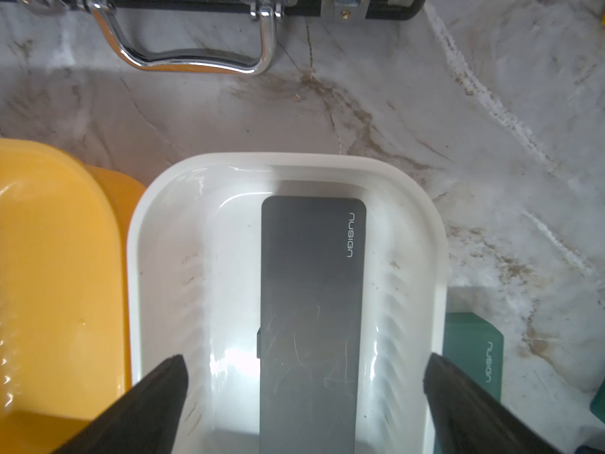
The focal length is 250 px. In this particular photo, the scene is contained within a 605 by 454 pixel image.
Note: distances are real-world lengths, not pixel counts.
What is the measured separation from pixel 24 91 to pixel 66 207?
86 millimetres

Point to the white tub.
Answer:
[286,158]

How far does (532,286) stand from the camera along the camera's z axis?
0.189 m

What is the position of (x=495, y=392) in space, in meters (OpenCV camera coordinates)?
(0.132, 0.106, 0.172)

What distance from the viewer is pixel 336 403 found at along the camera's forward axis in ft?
0.579

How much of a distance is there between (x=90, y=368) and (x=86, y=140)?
0.550 ft

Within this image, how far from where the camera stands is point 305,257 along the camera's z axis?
0.545ft

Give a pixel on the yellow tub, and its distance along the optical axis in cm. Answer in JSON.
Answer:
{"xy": [27, 244], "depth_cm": 20.0}

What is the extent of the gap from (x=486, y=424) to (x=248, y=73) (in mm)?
201

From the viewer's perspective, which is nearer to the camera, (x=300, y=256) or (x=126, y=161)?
(x=300, y=256)

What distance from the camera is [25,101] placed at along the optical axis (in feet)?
0.636

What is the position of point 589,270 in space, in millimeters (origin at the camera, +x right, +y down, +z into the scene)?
(214, 30, 185)

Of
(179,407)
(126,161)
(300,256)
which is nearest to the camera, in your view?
(179,407)

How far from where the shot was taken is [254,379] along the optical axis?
20.6cm

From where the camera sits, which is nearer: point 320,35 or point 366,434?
point 320,35

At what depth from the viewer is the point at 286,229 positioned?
0.540 ft

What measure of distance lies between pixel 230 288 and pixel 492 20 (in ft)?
0.843

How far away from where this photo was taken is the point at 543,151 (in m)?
0.178

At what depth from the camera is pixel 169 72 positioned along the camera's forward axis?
186mm
